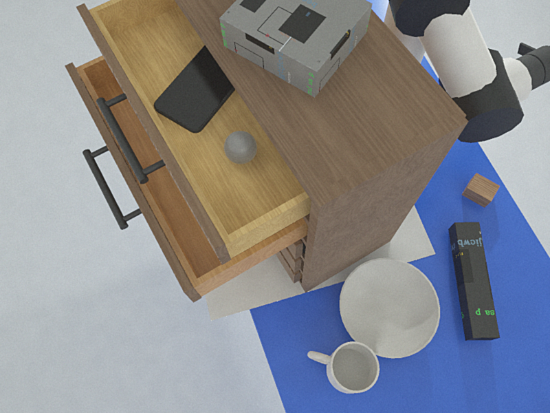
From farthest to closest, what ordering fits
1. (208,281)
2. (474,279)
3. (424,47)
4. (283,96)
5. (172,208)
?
1. (474,279)
2. (424,47)
3. (172,208)
4. (208,281)
5. (283,96)

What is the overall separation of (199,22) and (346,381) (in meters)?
0.602

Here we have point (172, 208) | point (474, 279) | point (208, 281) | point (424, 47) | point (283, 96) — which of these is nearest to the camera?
point (283, 96)

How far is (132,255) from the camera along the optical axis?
179.7 cm

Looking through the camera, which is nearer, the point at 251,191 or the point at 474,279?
the point at 251,191

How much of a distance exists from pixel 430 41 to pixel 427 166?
0.227 metres

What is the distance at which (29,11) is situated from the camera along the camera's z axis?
226.6cm

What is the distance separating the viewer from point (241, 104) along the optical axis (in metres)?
0.614

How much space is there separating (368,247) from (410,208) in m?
0.123

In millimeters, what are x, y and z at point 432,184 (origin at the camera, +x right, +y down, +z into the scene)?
(310, -43, 934)

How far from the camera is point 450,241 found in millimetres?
887

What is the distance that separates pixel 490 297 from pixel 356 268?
23.1 cm

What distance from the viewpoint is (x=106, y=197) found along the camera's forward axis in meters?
0.619

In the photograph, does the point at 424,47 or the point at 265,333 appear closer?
the point at 424,47

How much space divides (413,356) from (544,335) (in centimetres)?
23.2

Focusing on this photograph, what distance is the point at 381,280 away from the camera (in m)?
0.859

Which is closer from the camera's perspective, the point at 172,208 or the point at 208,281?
the point at 208,281

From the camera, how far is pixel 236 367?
163.6 cm

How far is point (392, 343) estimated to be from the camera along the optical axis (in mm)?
813

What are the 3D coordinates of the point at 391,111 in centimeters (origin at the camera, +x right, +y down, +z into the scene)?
(12.7, -10.3, 51.5)

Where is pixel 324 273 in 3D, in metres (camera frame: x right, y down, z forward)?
(0.084, 0.113, 0.802)

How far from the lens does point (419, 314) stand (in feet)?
2.725

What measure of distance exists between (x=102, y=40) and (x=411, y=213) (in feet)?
2.024
